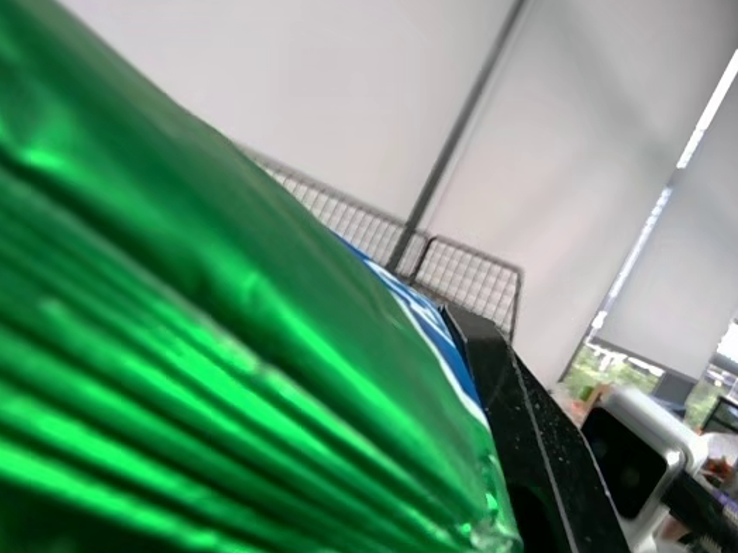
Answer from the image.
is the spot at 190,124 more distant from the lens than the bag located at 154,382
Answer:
Yes.
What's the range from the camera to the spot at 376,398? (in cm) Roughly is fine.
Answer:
The spot at 376,398 sits about 6 cm away.
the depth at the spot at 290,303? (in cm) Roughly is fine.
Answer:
Maybe 7 cm.
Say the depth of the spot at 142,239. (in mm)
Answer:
That's 51 mm.
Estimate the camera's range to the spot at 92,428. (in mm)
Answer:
Close to 45 mm.
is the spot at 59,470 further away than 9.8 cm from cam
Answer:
No.
